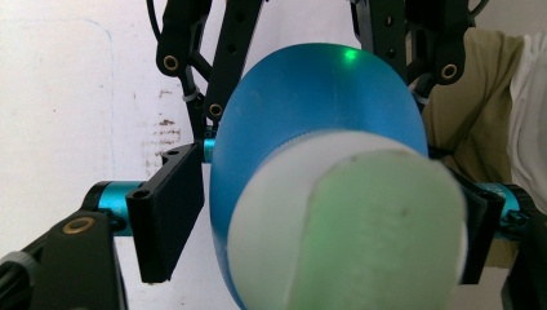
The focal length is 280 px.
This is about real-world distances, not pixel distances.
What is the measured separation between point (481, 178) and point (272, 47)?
0.37 meters

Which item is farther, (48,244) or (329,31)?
(329,31)

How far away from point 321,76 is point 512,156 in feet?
1.44

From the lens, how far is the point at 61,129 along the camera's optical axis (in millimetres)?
315

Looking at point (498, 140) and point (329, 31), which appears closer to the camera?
point (329, 31)

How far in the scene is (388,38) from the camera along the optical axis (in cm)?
10.2

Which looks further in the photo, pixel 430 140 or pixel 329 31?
pixel 430 140

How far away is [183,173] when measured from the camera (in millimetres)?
90

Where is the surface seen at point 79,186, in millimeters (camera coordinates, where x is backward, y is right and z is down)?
(-315, -220, 36)

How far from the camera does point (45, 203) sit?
31.6 centimetres

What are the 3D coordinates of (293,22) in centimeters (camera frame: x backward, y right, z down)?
(-30.9, 2.2, -14.6)

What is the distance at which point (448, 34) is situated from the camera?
0.10m

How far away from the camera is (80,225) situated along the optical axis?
65mm

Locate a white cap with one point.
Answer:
(348, 226)

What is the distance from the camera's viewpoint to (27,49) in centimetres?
31.4

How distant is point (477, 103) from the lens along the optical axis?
41.3 centimetres

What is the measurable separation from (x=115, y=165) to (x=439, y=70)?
1.055 feet

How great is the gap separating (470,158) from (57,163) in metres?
0.56
